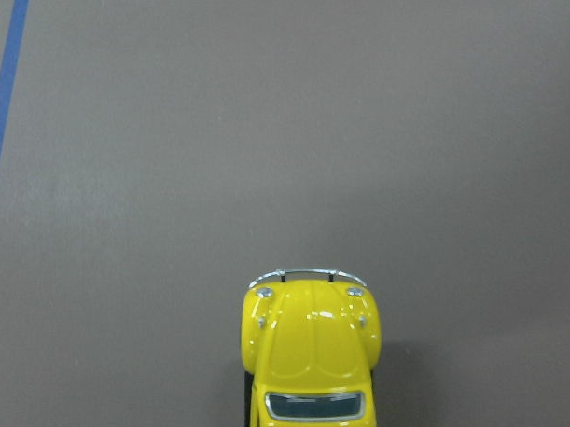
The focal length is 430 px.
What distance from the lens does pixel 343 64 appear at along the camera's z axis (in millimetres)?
253

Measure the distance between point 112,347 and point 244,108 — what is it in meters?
0.143

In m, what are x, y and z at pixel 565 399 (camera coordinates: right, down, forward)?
(0.122, 0.081, 0.188)

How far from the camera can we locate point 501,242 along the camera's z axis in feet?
0.699

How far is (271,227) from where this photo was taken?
8.70 inches

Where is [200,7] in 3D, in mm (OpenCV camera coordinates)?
(-53, -129, 272)

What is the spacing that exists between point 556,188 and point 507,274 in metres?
0.054

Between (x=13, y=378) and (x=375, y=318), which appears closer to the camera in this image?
(x=375, y=318)

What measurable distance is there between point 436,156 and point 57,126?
21.2 cm

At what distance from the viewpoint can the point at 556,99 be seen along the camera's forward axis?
0.239 m

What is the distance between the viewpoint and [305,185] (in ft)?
0.748

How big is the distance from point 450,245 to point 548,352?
63 millimetres

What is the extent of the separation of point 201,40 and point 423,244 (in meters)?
0.176

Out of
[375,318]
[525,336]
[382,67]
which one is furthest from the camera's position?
[382,67]

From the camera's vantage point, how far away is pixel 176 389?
19.6 centimetres

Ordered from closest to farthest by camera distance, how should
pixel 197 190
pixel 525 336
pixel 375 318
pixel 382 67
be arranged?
1. pixel 375 318
2. pixel 525 336
3. pixel 197 190
4. pixel 382 67

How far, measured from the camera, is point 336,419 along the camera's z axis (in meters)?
0.121

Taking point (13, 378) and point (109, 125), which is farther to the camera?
point (109, 125)

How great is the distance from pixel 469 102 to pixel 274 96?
0.354ft

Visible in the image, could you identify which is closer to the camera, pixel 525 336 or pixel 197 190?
pixel 525 336

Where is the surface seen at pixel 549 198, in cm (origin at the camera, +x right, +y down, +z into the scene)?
(13.4, -0.8, 22.0)

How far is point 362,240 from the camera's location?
0.217 m

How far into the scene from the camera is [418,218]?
21.9cm
